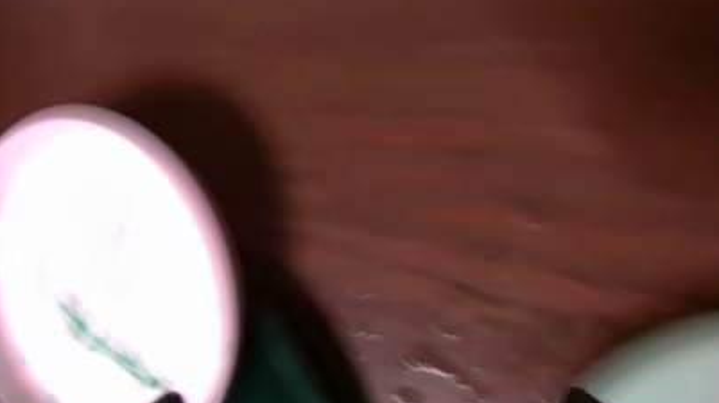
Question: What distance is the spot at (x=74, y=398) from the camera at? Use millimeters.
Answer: 321

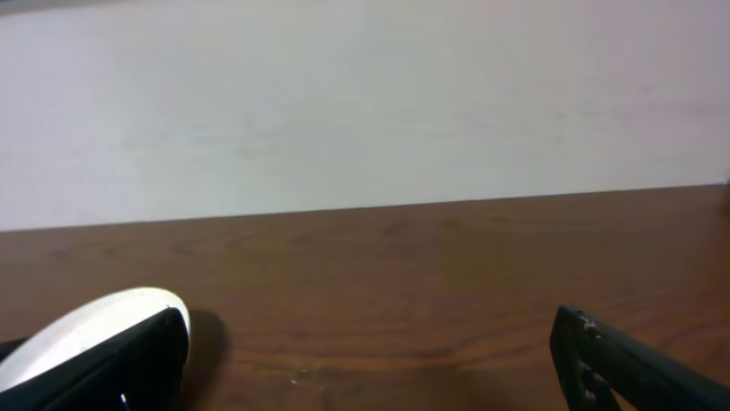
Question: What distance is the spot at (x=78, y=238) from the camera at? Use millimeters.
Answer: 633

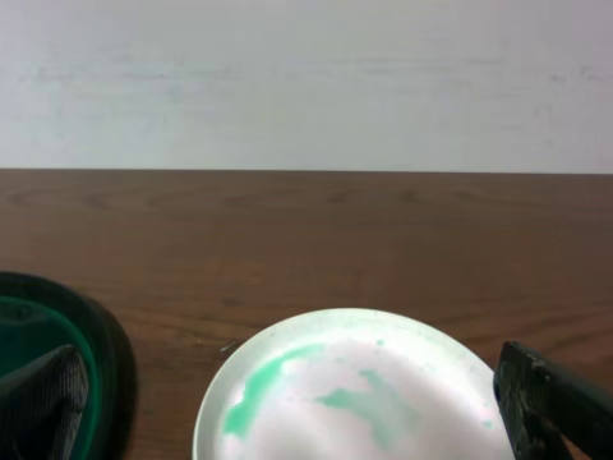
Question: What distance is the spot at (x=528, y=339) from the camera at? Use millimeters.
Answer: 335

